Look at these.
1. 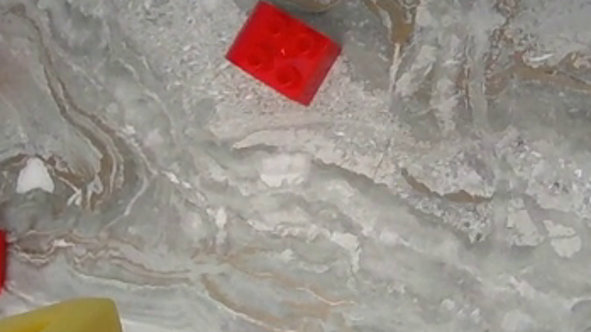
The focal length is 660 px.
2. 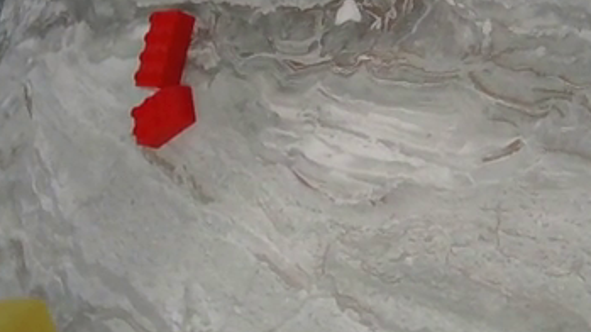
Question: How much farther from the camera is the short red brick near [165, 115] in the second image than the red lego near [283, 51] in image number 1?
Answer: 20.3 cm.

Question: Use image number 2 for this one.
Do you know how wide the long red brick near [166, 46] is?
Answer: 3.5 cm.

